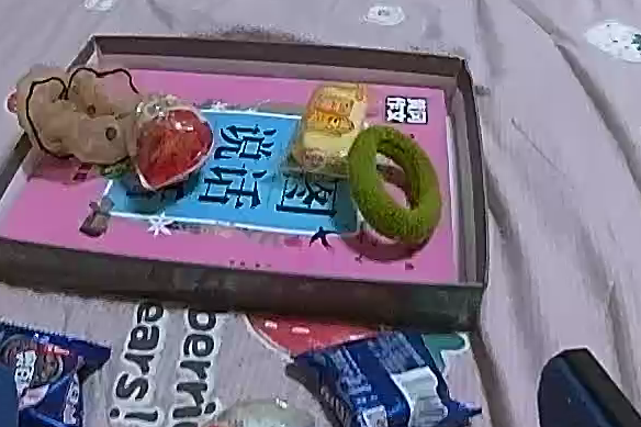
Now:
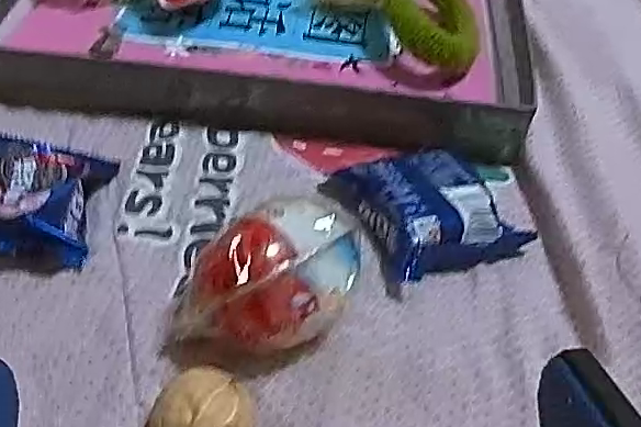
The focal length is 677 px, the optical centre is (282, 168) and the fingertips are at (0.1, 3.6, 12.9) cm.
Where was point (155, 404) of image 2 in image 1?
out of view
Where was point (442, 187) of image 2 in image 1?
[394, 373]
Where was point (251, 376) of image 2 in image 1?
out of view
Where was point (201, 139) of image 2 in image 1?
[182, 322]
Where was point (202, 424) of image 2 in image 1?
out of view
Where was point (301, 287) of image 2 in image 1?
out of view
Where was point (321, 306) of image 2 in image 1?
out of view
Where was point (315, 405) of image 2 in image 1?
out of view
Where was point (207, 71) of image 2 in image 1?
[185, 262]
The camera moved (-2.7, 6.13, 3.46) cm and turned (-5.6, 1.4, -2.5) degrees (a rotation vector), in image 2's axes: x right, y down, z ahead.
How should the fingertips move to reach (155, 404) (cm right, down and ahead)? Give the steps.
In image 1: out of view, so can't triangulate
Estimated depth ≈ 21.0 cm
Right of the camera ≈ -4.2 cm
Down from the camera ≈ 7.8 cm
Offset = (right, down, depth) - fingertips = (-4.2, 7.8, 21.0) - (0.1, 3.6, 12.9) = (-4.3, 4.2, 8.1) cm
If I closed now, would that point be between the fingertips? no
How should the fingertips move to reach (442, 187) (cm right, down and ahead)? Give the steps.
In image 1: (394, 373)
Lens distortion: too large to triangulate
Estimated depth ≈ 28.6 cm
Right of the camera = (x - centre x) × depth / focal length = (442 - 282) × 28.6 / 677 = 6.8 cm
Down from the camera = (y - centre y) × depth / focal length = (187 - 168) × 28.6 / 677 = 0.8 cm
Offset = (right, down, depth) - fingertips = (6.8, 0.8, 28.6) - (0.1, 3.6, 12.9) = (6.7, -2.8, 15.7) cm
If I closed now, would that point be between the fingertips? no
